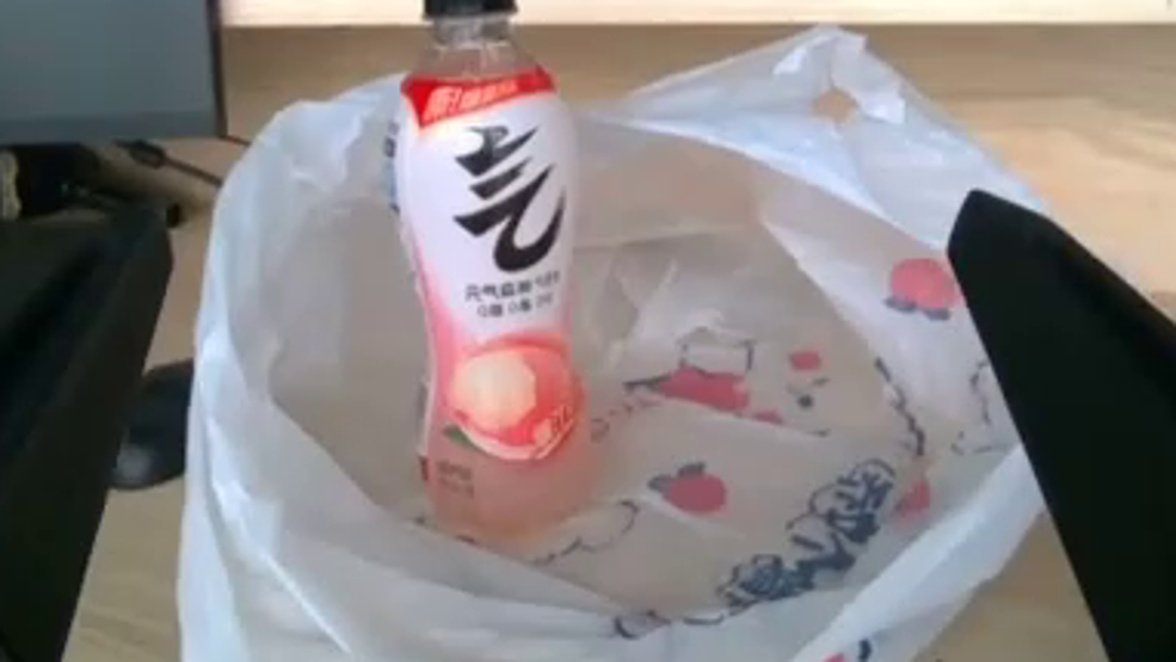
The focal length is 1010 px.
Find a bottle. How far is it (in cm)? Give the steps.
Position in the image: (481, 130)
Edge pixels: (409, 255), (572, 243)
Size in pixels = √((572 - 409)² + (255 - 243)²) = 163 px
Real size ≈ 5.4 cm
Depth = focal length × real size / size in pixels = 1010 × 5.4 / 163 = 33.5 cm
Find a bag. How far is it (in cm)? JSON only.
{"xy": [811, 515], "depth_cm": 34.5}
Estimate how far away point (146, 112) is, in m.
0.577
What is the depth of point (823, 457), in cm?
37.3
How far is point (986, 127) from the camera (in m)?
0.517
